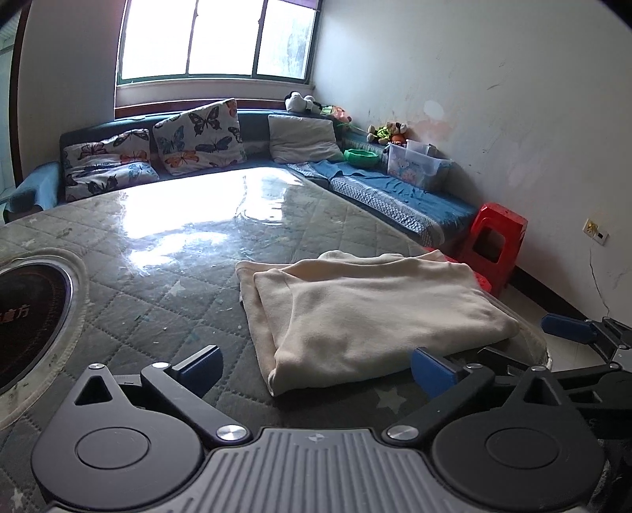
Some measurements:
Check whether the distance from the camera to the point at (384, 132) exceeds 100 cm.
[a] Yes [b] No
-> [a] Yes
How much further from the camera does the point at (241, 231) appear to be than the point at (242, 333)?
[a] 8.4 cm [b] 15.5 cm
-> [b] 15.5 cm
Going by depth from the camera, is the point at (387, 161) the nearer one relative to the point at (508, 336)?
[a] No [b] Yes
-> [a] No
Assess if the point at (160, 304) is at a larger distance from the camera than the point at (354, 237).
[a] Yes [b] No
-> [b] No
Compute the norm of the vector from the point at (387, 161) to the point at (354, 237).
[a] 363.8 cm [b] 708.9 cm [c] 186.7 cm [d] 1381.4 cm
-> [c] 186.7 cm
